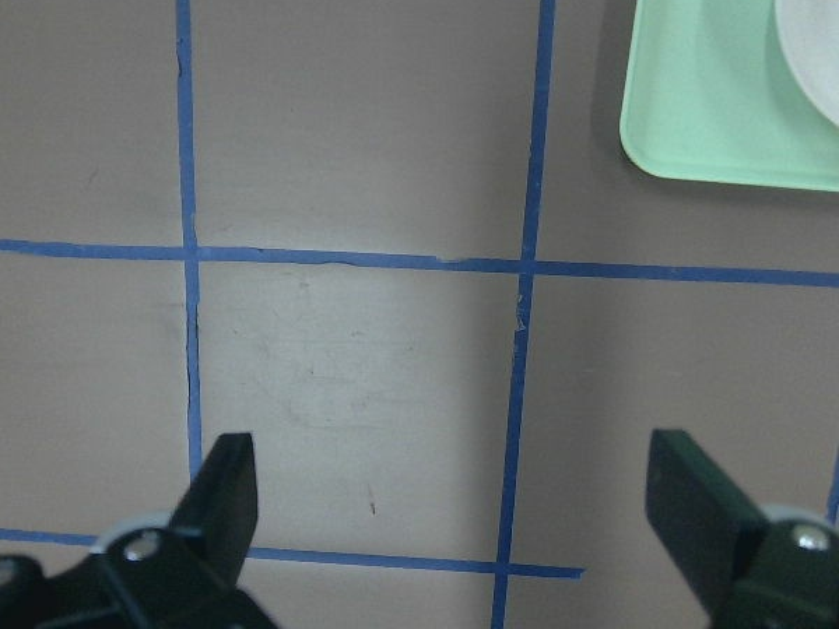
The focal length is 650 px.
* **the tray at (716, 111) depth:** 43.1 centimetres
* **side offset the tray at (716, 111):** right 18.9 centimetres
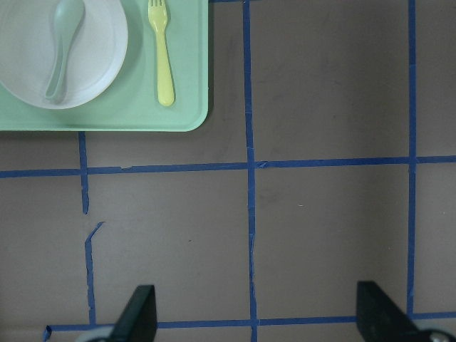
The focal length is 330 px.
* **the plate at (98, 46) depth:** 46.8 centimetres
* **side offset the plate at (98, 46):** left 20.0 centimetres
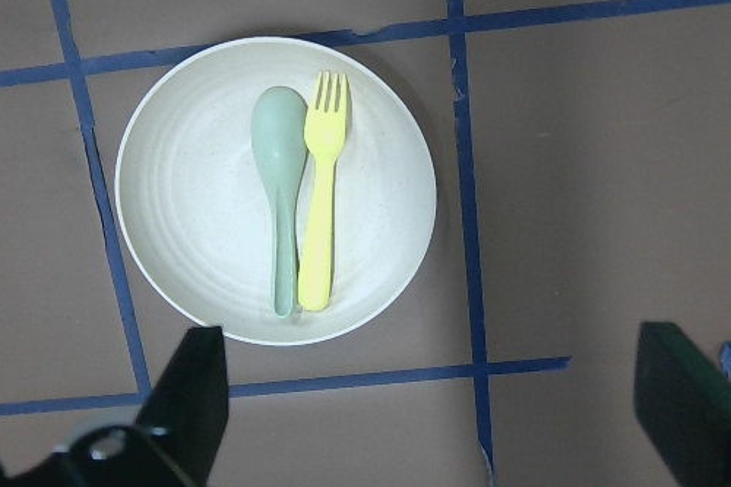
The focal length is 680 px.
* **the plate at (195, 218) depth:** 45.3 centimetres
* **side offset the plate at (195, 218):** left 14.1 centimetres
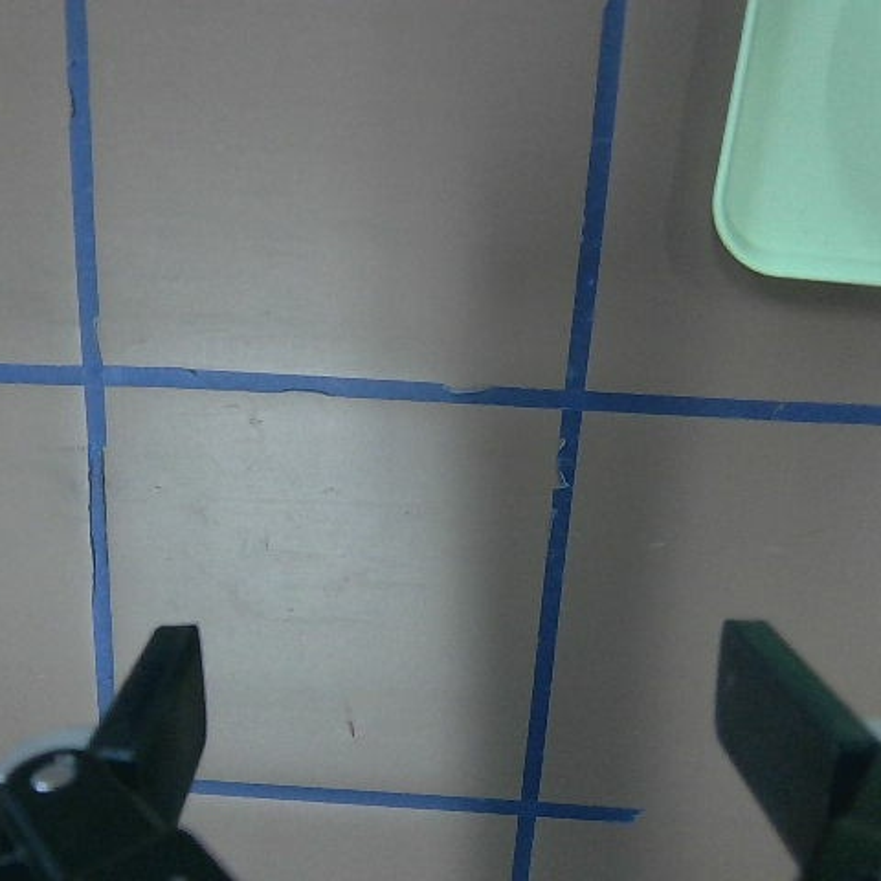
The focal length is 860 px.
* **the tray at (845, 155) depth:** 38.9 centimetres
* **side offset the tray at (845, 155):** right 18.6 centimetres
